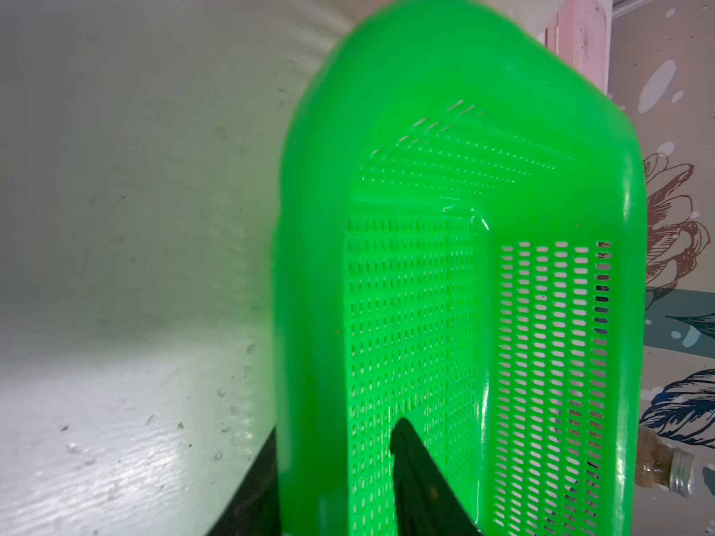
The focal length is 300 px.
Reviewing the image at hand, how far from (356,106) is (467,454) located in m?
0.258

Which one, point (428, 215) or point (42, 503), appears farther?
point (428, 215)

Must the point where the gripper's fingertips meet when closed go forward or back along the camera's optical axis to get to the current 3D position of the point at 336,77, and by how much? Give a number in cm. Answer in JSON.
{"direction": "back", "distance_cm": 3.2}

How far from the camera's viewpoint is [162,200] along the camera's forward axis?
118 mm

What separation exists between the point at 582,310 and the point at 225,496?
0.830 ft

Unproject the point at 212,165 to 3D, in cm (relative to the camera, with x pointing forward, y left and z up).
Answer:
(12.9, 6.4, 4.3)

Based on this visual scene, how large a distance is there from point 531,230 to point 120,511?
0.285 meters

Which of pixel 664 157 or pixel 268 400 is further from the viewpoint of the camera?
pixel 664 157

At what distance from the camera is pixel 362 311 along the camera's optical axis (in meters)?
0.169

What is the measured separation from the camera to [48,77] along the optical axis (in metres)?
0.095

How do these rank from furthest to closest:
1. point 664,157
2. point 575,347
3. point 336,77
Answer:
point 664,157 → point 575,347 → point 336,77

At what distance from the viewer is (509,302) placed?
25.3 centimetres

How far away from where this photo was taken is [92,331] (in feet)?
0.353

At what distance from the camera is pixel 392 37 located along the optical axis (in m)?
0.069

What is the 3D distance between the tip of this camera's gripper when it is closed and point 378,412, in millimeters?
89

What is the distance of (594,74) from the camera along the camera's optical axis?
1.076ft

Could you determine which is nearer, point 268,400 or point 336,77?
point 336,77

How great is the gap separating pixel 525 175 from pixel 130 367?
0.235m

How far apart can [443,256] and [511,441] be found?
0.152 meters

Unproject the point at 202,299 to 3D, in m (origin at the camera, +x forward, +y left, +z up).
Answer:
(0.131, 0.069, -0.013)

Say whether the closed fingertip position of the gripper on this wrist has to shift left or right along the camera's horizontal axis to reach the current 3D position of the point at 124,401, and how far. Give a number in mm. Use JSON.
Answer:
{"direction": "left", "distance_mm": 86}

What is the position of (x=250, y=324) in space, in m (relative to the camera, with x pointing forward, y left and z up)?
(0.145, 0.053, -0.026)

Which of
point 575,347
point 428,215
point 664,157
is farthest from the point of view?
point 664,157

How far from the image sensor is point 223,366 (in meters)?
0.138

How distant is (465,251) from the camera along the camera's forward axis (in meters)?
0.236

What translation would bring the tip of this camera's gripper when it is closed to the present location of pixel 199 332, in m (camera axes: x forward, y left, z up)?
(0.036, 0.065, 0.022)

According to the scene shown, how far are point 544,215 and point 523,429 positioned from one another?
15.6cm
